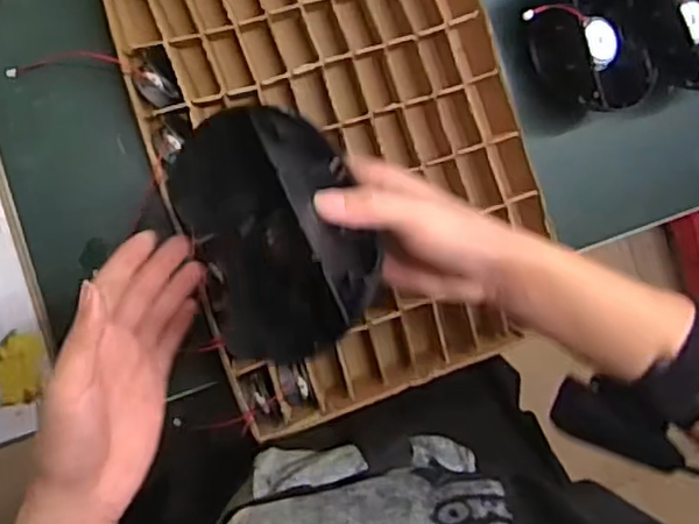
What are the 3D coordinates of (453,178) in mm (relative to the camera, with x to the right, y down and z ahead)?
(91, -78, 660)

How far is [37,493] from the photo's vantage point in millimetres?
374

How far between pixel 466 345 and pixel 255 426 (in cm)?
19.2

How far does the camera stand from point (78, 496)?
379 mm

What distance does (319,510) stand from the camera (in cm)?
41.4

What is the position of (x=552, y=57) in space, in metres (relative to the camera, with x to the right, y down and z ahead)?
(0.181, -0.187, 0.650)

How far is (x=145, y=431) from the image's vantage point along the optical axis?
42.4cm

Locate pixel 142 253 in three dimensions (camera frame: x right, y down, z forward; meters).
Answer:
(-0.124, -0.007, 0.433)

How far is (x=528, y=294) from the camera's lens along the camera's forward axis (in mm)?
422

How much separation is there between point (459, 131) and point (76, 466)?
422 mm

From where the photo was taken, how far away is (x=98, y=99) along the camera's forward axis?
620 millimetres

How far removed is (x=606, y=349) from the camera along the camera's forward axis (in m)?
0.419

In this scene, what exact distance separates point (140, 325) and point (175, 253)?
47mm

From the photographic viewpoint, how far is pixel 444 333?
64.6cm

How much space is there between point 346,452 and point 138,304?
0.577 ft

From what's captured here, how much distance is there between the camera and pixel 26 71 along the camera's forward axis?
23.48 inches
